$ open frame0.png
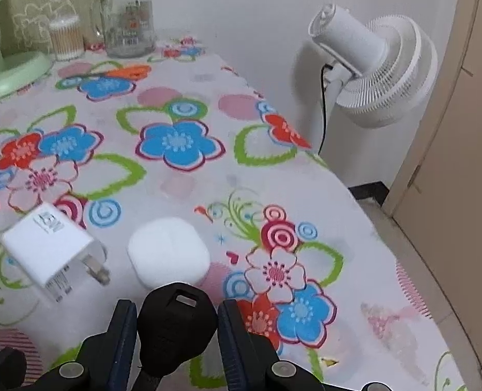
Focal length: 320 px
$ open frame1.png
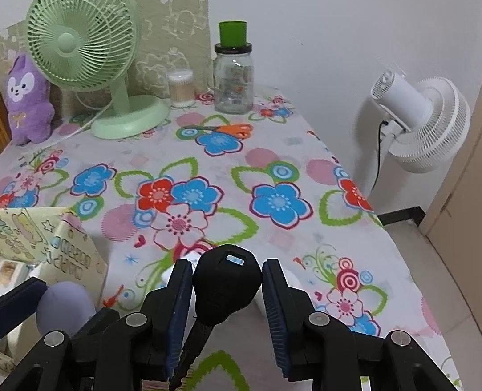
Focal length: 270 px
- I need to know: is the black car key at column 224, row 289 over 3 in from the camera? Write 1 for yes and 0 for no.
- 1
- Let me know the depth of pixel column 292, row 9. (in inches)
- 20.8 in.
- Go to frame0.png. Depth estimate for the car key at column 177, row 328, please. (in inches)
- 4.3 in.
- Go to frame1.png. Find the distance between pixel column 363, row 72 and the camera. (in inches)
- 26.3 in.
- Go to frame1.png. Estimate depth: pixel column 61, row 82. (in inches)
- 14.5 in.
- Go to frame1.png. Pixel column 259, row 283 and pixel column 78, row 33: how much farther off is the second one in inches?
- 7.0 in.
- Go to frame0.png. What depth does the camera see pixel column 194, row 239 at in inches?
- 7.5 in.
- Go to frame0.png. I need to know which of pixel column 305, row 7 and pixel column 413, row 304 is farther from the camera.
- Pixel column 305, row 7.
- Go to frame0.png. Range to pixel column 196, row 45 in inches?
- 20.2 in.
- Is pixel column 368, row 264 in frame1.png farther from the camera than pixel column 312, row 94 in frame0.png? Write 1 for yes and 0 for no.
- 0
